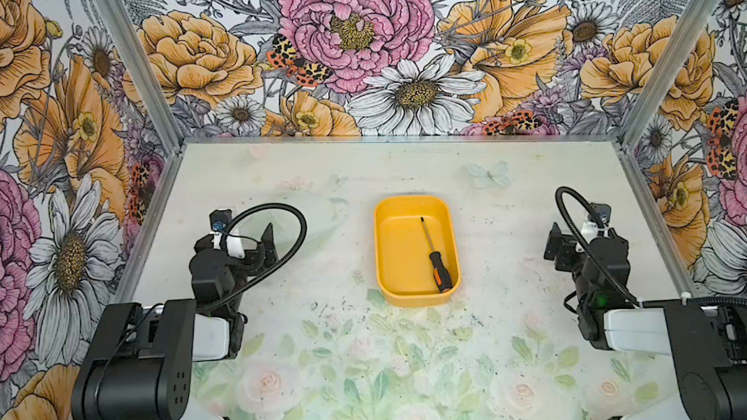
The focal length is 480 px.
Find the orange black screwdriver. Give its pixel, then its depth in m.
(444, 284), 0.949 m
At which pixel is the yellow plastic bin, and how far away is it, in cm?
(404, 271), 98.4 cm
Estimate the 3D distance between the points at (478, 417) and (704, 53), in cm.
86.1
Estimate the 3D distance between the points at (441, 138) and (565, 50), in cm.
37.5
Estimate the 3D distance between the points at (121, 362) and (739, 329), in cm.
65.4
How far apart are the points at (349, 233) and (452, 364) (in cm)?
34.9
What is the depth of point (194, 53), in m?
1.076
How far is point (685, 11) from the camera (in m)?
1.001
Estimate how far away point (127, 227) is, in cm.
105.8
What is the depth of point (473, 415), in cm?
81.7
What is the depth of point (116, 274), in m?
1.022
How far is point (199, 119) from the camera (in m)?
1.234
